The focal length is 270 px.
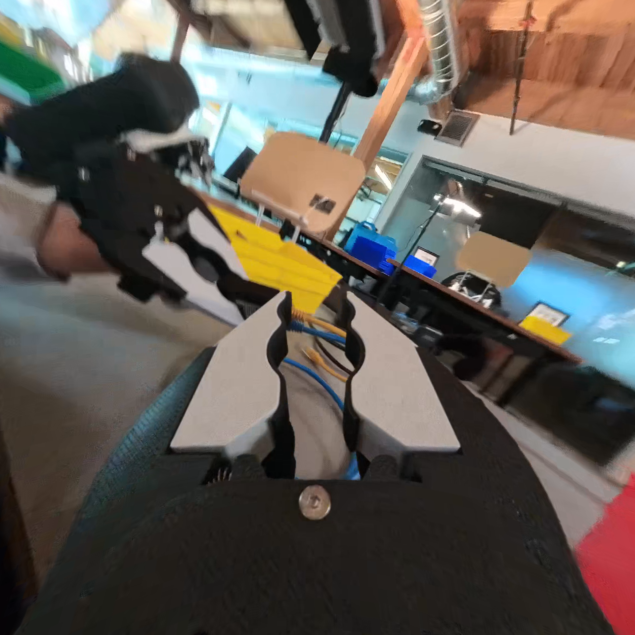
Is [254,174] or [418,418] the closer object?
[418,418]

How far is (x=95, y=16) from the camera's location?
431 mm

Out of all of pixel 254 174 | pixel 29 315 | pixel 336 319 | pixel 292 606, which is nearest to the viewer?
pixel 292 606

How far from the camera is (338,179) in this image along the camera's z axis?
0.729 meters

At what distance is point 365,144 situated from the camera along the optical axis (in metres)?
2.912

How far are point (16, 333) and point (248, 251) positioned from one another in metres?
0.260

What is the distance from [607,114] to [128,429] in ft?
15.368

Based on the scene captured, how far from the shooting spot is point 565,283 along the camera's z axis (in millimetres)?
3102

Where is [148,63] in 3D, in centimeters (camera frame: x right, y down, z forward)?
(-7.7, -11.5, 12.0)

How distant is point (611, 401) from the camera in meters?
2.915

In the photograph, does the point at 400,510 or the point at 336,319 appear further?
the point at 336,319

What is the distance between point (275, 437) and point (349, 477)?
0.180m

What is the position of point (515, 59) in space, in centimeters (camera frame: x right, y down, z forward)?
(222.8, -290.5, 299.9)

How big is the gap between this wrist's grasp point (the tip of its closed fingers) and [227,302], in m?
0.106

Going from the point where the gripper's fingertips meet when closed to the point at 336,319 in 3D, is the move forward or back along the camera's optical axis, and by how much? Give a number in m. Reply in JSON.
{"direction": "forward", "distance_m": 0.448}

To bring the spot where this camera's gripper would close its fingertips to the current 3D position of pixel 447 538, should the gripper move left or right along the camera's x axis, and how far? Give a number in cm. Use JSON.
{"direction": "right", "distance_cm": 2.2}

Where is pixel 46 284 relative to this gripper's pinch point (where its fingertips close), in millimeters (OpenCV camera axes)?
(-257, -18, 99)

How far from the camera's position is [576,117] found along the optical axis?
2.935m

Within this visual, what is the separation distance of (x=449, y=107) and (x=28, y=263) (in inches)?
188.89

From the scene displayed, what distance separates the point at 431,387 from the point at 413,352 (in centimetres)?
1.6

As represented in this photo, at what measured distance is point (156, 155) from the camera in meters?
0.736

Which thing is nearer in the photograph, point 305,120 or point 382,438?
point 382,438

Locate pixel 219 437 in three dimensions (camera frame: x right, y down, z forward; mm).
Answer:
(-24, 29, 66)

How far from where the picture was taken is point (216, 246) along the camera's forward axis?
0.231 meters

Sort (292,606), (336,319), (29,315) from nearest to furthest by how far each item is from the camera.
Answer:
1. (292,606)
2. (29,315)
3. (336,319)

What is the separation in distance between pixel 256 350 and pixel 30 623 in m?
0.067

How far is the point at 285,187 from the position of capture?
763mm
